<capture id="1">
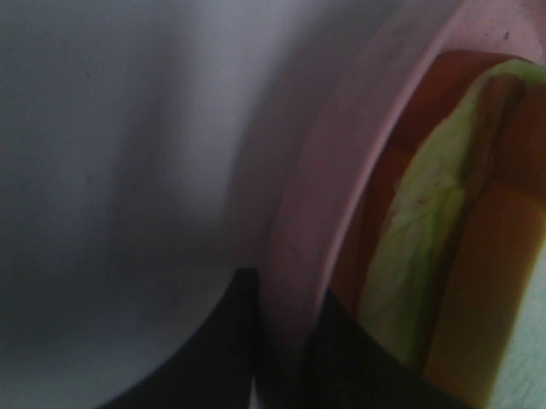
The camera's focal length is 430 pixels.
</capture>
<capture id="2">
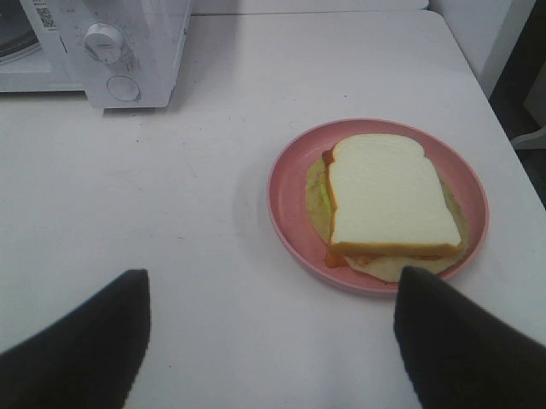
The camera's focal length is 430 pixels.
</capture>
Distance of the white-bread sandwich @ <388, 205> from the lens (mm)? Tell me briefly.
Estimated at 366 millimeters.

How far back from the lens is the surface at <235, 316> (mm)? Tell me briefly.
Estimated at 355 millimeters.

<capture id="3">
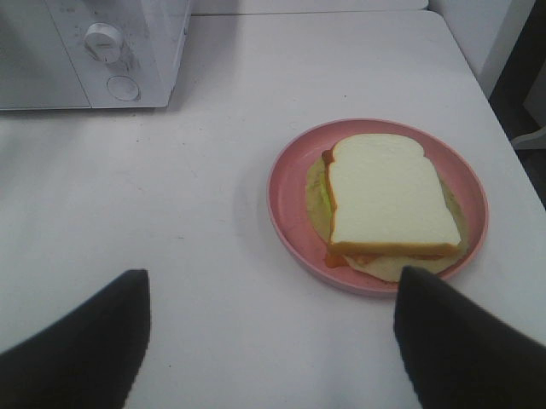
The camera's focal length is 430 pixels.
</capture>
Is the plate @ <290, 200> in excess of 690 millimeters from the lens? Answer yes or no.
no

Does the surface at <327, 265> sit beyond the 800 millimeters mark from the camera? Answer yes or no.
no

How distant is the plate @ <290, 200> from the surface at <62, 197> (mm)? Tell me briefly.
Estimated: 236 millimeters.

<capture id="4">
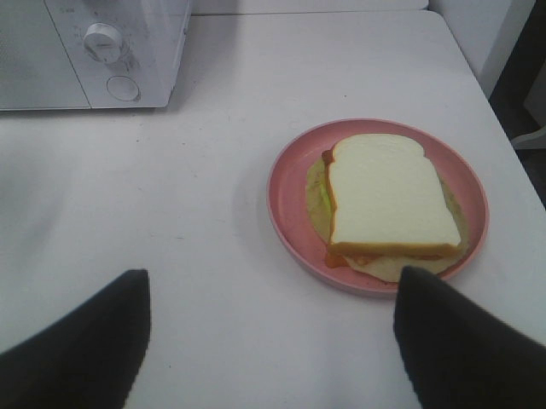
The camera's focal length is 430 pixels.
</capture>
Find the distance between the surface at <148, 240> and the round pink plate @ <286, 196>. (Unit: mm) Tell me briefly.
Close to 140 millimeters.

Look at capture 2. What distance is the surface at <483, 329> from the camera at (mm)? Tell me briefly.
84 millimeters from the camera.

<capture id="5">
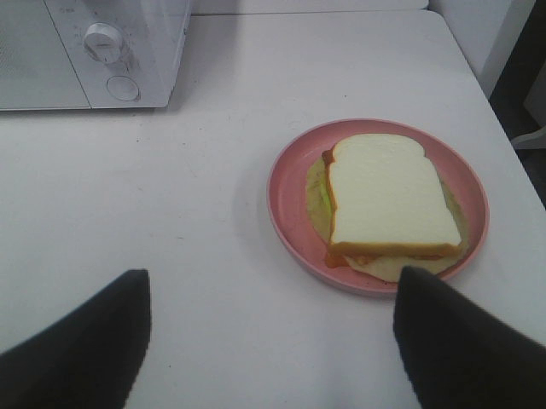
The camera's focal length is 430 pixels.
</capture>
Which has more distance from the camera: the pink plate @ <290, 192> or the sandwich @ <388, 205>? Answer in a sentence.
It's the pink plate.

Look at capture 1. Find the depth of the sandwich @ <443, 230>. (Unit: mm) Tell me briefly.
112 millimeters from the camera.

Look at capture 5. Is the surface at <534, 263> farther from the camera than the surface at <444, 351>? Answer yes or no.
yes

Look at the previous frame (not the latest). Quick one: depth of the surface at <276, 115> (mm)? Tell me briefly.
524 millimeters or so.

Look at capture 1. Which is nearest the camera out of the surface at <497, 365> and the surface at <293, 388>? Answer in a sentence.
The nearer one is the surface at <293, 388>.

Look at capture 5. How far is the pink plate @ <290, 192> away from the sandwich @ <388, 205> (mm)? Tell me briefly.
Estimated: 103 millimeters.

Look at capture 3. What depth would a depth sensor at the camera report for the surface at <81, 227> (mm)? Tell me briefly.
419 millimeters.

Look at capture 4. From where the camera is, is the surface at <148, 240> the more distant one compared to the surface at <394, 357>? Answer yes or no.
yes

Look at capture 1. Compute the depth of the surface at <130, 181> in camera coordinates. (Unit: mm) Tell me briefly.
Somewhere near 122 millimeters.

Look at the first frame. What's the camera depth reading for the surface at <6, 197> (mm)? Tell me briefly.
Approximately 102 millimeters.

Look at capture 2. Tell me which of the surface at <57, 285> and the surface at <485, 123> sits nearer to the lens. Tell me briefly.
The surface at <57, 285>.

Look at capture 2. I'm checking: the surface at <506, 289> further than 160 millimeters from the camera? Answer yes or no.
yes

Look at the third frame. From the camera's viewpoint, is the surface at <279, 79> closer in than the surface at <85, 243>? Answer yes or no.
no

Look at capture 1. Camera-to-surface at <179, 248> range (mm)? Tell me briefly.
Approximately 133 millimeters.

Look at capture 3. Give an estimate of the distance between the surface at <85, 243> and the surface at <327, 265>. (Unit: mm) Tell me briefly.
About 228 millimeters.

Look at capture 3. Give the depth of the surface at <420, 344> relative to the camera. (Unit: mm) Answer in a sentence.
The depth is 105 millimeters.

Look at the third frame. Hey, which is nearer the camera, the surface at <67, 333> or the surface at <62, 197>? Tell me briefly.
Closer: the surface at <67, 333>

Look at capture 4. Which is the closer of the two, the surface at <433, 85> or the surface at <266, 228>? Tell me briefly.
Going with the surface at <266, 228>.

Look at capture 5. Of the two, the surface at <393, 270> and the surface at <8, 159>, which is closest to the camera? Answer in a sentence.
The surface at <393, 270> is in front.

